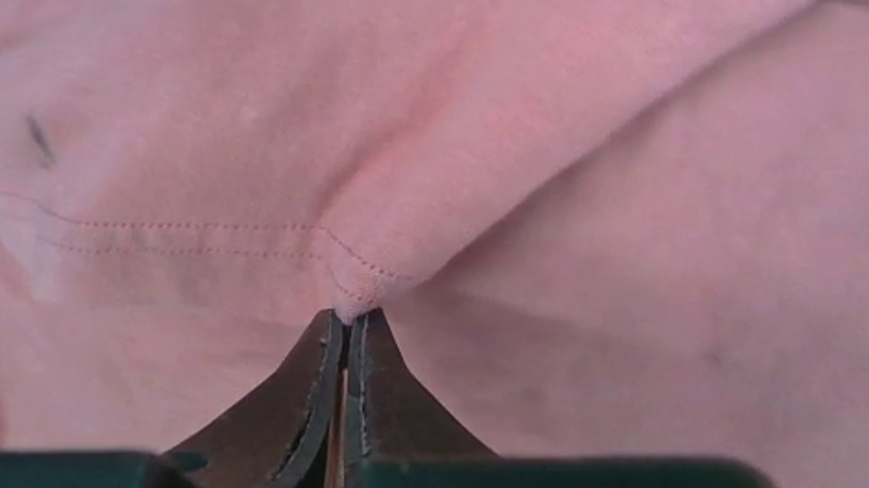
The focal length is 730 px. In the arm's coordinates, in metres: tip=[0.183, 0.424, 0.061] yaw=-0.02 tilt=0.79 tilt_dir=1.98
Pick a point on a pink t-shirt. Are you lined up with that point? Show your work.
Pink t-shirt: at (572, 74)
Spot straight below the gripper: (403, 292)
Offset right in the image ~ 0.040 m
Offset up in the image ~ 0.050 m
Image right, in the arm's axes = (cos(yaw), sin(yaw)) = (cos(-0.02), sin(-0.02)) = (1.000, -0.020)
Image up, in the arm's axes = (-sin(yaw), cos(yaw)) = (0.020, 1.000)
Move = offset right * image right + offset up * image up = 0.040 * (1.000, -0.020) + 0.050 * (0.020, 1.000) = (0.041, 0.049) m
Target = tip + move = (0.183, 0.424) + (0.041, 0.049) = (0.224, 0.473) m
Distance to move = sqrt(0.041**2 + 0.049**2) = 0.064 m
Lined up (within 0.02 m)? 0.064 >= 0.02, so no
